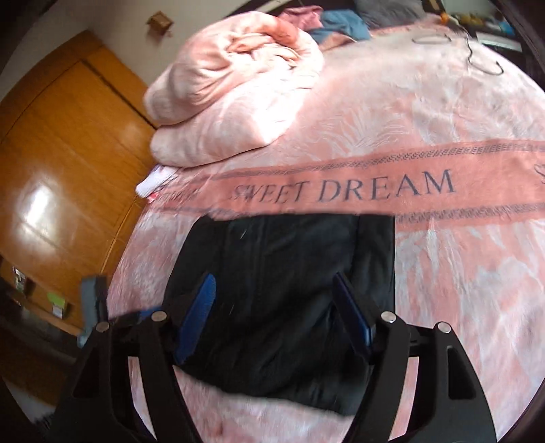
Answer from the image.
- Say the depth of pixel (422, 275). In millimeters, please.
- ~169 mm
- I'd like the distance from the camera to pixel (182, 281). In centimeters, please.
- ~28.0 cm
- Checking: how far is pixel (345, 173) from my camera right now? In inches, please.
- ~11.9 in
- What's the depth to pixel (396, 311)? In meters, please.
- ~0.168 m
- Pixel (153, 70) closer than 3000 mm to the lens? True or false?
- True
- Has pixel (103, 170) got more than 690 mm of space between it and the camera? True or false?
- True
